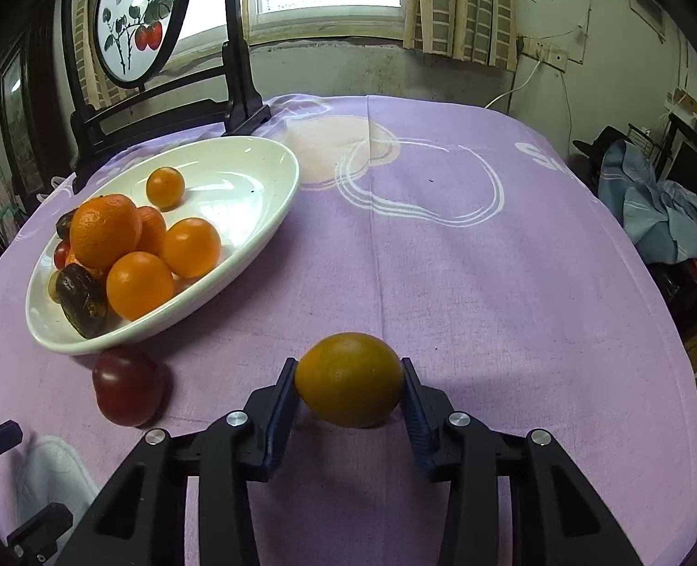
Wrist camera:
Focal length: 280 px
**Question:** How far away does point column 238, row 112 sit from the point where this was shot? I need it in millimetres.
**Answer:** Around 293 mm.

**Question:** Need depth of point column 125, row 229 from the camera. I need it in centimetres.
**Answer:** Close to 11.0 cm.

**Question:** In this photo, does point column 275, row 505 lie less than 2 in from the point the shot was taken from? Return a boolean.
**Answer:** false

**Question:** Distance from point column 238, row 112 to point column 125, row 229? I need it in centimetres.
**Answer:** Around 26.5 cm, point to point.

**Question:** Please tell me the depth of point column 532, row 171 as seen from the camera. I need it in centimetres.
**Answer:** Around 23.8 cm.

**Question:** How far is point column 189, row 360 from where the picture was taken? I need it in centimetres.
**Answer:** Depth: 12.6 cm.

